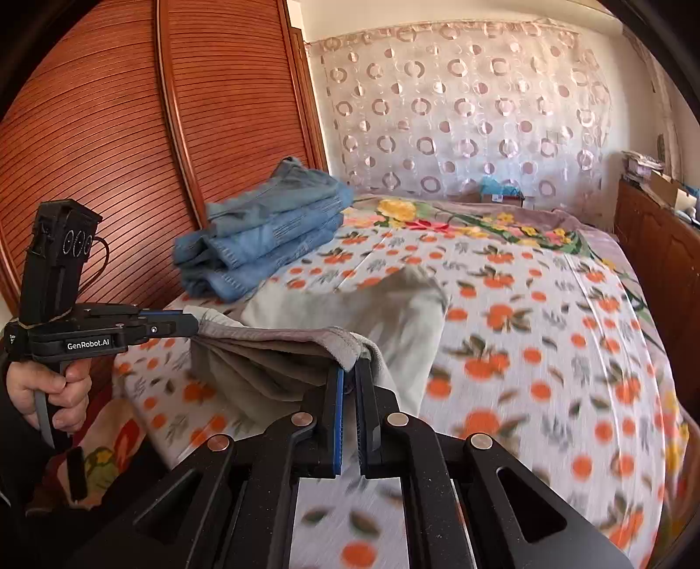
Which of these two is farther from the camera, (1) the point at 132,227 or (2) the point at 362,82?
(2) the point at 362,82

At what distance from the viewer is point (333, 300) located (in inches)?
12.13

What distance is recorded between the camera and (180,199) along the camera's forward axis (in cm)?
77.7

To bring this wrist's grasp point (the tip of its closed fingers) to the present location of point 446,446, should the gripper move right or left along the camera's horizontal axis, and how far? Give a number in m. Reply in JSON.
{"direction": "right", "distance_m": 0.028}

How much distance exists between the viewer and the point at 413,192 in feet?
6.63

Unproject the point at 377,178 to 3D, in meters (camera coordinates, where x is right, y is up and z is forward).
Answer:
(0.229, 0.961, 2.098)

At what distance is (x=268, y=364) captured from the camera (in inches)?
6.30

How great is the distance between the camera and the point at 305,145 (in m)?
1.23

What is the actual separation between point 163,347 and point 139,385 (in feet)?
0.23

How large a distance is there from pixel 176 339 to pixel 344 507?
29.6cm

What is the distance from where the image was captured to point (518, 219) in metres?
1.06

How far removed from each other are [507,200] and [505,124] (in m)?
0.57

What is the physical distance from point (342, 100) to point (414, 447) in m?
2.37

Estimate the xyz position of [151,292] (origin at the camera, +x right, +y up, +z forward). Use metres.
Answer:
(-0.670, 0.010, 0.746)

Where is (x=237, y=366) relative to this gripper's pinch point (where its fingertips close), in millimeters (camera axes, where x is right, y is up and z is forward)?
(-84, -16, 58)

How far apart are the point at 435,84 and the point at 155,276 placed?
202.8 centimetres

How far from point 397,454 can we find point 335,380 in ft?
0.14

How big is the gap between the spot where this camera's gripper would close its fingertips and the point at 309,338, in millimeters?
26

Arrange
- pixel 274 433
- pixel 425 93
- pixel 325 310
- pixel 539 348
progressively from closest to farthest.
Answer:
1. pixel 274 433
2. pixel 539 348
3. pixel 325 310
4. pixel 425 93

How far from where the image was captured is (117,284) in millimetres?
624

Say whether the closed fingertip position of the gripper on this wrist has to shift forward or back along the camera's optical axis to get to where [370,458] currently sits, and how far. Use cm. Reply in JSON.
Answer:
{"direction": "back", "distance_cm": 6.3}

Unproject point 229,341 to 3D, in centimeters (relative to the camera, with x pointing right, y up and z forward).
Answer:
(-8.6, -3.2, 18.0)

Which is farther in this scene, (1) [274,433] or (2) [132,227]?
(2) [132,227]

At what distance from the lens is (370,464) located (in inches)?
2.56

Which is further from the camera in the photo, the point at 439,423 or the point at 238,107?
the point at 238,107

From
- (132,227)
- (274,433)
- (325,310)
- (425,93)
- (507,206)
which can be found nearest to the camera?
(274,433)

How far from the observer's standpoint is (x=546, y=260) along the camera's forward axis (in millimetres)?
328
